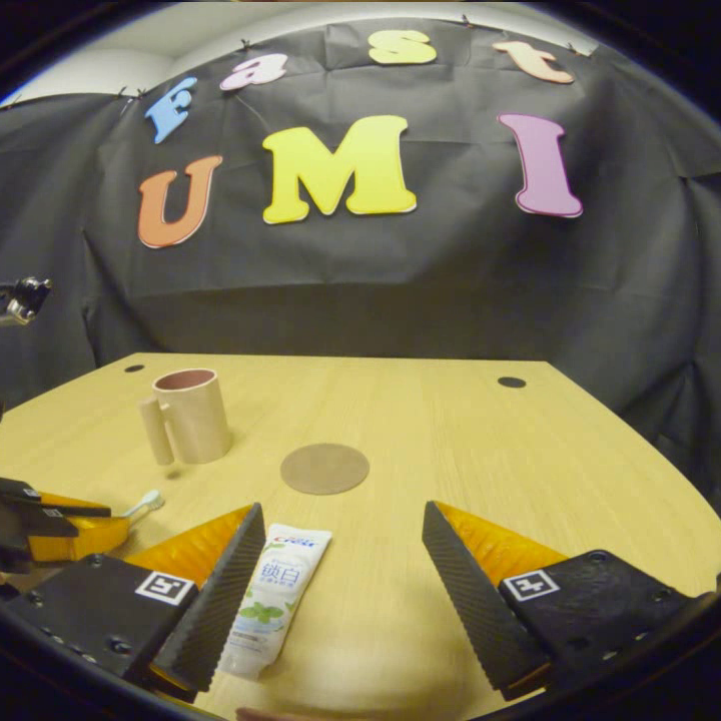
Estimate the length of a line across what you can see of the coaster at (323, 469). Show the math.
True size ≈ 9.8 cm
Edges: (279, 469), (370, 469)
Apparent size = 370 - 279 = 91 px
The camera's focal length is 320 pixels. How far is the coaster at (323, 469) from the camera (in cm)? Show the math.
Distance = focal length * true size / apparent size = 320 * 9.8 / 91 = 34.5 cm
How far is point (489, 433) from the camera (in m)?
0.379
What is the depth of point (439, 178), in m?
0.534
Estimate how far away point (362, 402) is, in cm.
49.9
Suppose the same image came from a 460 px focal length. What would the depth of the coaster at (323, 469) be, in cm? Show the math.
Distance = focal length * true size / apparent size = 460 * 9.8 / 91 = 49.5 cm
